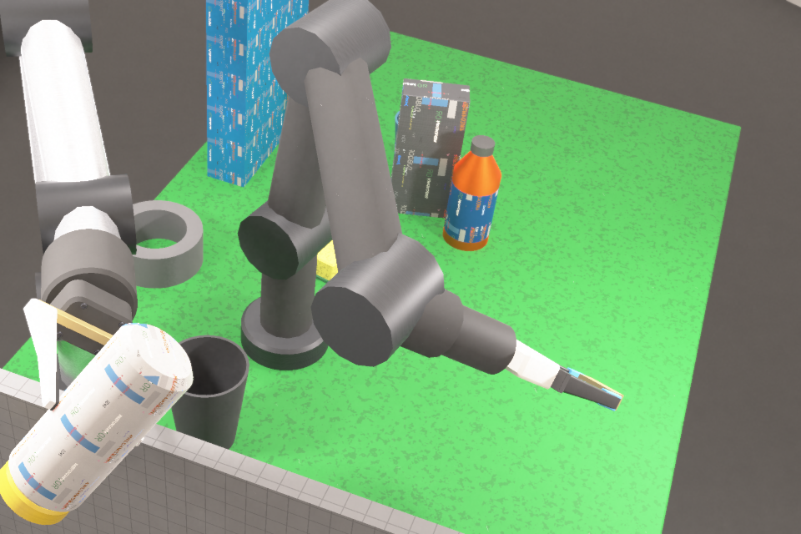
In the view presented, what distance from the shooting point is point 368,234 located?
3.002 ft

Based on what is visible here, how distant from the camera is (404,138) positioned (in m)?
1.43

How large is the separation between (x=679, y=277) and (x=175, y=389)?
3.024ft

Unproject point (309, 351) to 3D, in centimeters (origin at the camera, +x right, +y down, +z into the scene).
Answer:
(-10.4, 9.7, 125.6)

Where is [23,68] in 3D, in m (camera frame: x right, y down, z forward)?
(-0.354, -0.186, 1.026)

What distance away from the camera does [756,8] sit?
3.86m

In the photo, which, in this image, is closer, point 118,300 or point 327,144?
point 118,300

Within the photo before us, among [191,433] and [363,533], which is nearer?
[363,533]

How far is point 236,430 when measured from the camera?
1.17m

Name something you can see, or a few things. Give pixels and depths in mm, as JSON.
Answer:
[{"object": "box", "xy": [428, 145], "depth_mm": 1436}, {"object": "cup", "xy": [213, 377], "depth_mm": 1172}]

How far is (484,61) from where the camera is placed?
1.85m

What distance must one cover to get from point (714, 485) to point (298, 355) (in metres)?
1.26

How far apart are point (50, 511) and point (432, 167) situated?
2.678 feet

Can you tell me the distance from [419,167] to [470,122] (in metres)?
0.28

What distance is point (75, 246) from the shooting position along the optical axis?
865 millimetres

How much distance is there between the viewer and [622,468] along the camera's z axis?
1.21 metres

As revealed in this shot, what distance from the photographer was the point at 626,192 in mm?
1610

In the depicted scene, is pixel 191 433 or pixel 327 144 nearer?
pixel 327 144
